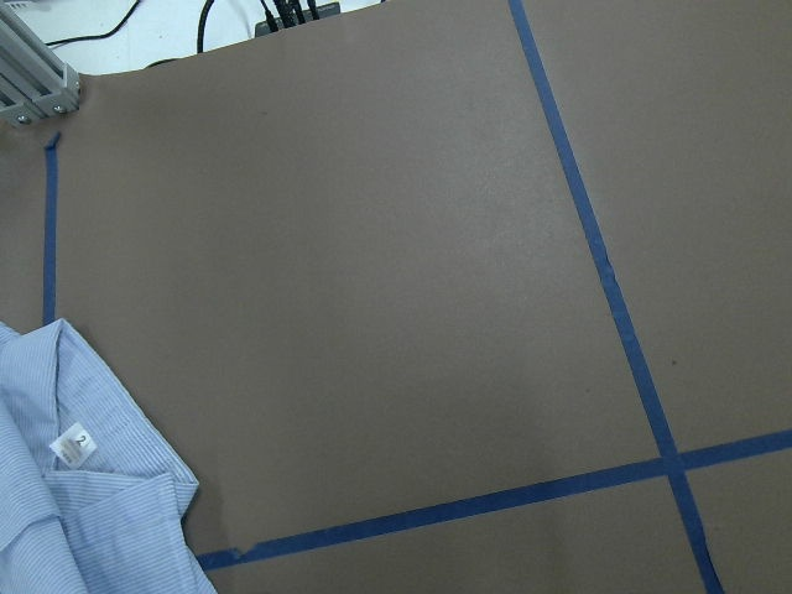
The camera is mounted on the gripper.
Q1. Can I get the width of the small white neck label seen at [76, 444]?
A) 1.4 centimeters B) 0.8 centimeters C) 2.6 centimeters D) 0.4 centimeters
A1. C)

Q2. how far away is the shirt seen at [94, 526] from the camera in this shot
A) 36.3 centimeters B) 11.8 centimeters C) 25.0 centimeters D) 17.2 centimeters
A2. A)

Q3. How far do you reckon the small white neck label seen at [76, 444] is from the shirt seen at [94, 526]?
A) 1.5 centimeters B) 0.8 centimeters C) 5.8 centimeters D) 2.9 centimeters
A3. C)

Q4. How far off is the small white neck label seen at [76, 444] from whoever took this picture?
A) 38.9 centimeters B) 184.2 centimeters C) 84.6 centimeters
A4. A)

